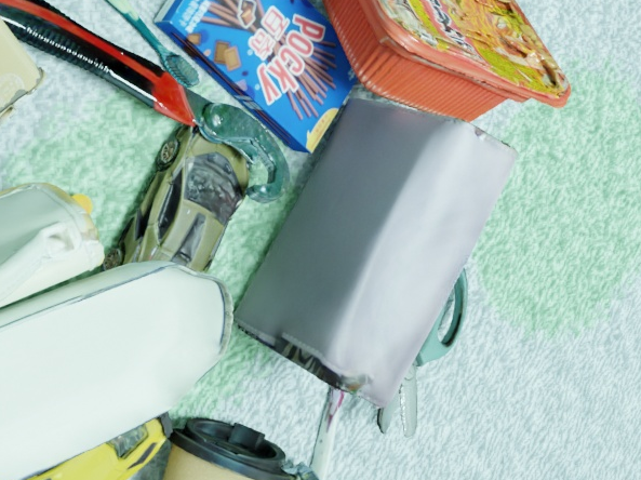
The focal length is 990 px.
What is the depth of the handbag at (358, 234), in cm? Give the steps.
Edge pixels: (446, 116), (311, 373)
Actual span ≈ 20.6 cm
Span in the image = sqrt((446 - 311)^2 + (373 - 116)^2) = 290 px
Depth = focal length * actual span / span in the image = 990 * 20.6 / 290 = 70.3 cm
